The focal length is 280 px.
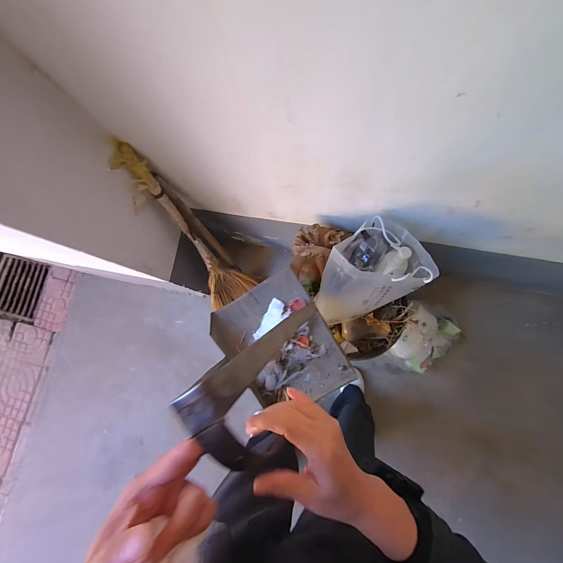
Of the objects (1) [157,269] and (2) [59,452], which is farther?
(2) [59,452]

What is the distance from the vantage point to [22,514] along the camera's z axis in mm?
1250

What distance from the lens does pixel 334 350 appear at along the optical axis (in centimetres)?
68.0

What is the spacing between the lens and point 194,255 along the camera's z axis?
3.441 feet

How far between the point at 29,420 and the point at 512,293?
2207 millimetres

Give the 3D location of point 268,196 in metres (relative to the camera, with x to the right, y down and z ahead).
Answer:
(-0.037, -0.251, 0.816)

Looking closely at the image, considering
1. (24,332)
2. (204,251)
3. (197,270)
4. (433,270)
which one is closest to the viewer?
(433,270)

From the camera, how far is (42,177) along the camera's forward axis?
529 millimetres

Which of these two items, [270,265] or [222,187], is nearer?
[222,187]

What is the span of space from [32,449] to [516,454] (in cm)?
214.0

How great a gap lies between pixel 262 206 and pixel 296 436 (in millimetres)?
727

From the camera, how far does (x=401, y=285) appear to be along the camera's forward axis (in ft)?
2.125

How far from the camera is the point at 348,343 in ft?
2.761

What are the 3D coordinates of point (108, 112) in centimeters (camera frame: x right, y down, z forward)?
(-36.7, -35.7, 58.5)

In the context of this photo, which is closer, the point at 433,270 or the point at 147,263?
the point at 433,270

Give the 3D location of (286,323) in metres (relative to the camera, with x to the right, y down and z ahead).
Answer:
(0.007, 0.066, 0.428)

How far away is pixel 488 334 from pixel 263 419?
1.328 meters

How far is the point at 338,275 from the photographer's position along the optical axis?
2.143 ft

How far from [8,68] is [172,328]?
103.5cm

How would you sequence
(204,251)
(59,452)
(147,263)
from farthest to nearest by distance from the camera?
1. (59,452)
2. (204,251)
3. (147,263)

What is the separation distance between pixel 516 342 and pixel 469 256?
1.296 feet

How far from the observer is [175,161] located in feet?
2.451

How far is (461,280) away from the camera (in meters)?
1.219
